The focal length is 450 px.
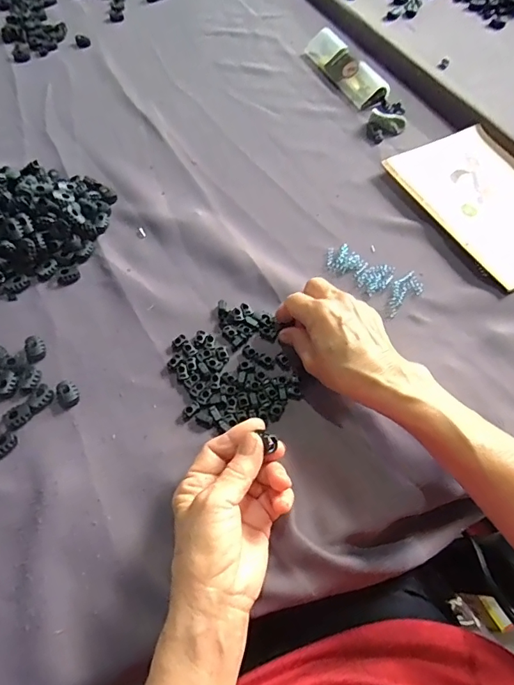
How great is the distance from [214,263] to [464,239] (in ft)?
0.857

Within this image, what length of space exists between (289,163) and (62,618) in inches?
19.45

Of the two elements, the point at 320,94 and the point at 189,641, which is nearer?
the point at 189,641

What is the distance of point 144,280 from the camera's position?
44.8cm

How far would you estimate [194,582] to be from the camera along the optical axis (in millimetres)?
257

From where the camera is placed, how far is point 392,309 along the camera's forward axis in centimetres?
43.3

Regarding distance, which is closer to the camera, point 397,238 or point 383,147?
point 397,238

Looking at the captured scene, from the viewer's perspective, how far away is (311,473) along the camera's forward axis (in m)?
0.345

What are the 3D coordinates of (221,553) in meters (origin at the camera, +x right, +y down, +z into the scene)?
(-0.021, 0.125, 0.266)

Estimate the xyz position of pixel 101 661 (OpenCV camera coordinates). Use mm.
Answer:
(-100, 206, 290)

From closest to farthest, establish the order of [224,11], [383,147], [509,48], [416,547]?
[416,547], [383,147], [509,48], [224,11]

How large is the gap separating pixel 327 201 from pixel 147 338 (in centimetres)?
25.7

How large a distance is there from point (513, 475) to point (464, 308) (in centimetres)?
18.4

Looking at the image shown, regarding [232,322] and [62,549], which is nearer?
[62,549]

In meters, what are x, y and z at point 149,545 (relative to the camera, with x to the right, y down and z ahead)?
(-0.076, 0.143, 0.317)

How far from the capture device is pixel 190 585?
25.7cm

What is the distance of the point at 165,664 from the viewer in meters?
0.247

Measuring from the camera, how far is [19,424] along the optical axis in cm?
36.9

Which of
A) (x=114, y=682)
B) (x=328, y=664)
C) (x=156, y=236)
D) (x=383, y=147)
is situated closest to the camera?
(x=114, y=682)

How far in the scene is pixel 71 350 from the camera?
0.408 meters

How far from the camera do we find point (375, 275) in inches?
17.67

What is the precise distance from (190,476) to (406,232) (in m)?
0.341

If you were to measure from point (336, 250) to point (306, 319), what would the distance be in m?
0.146
